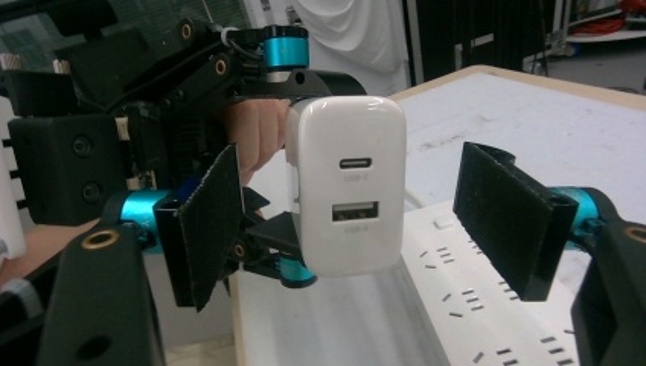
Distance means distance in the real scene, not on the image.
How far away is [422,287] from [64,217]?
208 mm

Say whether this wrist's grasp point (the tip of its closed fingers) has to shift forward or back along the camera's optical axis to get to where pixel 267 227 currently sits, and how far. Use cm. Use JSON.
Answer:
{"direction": "forward", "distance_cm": 3.3}

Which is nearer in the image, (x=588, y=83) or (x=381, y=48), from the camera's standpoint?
(x=381, y=48)

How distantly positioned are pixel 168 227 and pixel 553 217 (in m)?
0.085

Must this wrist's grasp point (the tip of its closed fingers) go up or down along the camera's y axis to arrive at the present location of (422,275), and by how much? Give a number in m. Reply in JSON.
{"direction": "down", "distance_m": 0.059}

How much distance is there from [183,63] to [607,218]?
0.147 metres

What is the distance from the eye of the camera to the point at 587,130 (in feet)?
1.265

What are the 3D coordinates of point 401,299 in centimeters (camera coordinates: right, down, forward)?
(6.2, 9.2, 26.2)

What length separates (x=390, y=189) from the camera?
0.292ft

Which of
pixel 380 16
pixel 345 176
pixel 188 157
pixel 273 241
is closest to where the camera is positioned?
pixel 345 176

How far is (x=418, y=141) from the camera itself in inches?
18.31

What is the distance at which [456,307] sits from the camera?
0.213 metres

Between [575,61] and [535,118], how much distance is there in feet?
7.559

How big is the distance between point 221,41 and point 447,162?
1.103 feet

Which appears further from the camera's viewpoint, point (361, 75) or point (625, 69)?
point (625, 69)

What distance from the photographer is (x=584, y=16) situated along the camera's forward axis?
2184mm

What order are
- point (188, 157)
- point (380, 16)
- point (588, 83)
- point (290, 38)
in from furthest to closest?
1. point (588, 83)
2. point (380, 16)
3. point (188, 157)
4. point (290, 38)

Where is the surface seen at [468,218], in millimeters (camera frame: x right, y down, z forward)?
(49, 12, 111)

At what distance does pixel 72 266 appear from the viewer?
6.0cm

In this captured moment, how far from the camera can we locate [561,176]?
0.333 meters

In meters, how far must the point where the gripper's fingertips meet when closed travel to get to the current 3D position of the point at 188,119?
0.087

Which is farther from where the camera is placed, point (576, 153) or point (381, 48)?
point (381, 48)

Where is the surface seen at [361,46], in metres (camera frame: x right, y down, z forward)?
(0.192, -0.668, 1.612)

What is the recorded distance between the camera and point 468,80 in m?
0.608

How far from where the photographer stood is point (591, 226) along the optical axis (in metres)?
0.077

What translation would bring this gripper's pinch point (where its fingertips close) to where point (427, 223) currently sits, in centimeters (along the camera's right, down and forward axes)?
(8.0, 2.6, 17.0)
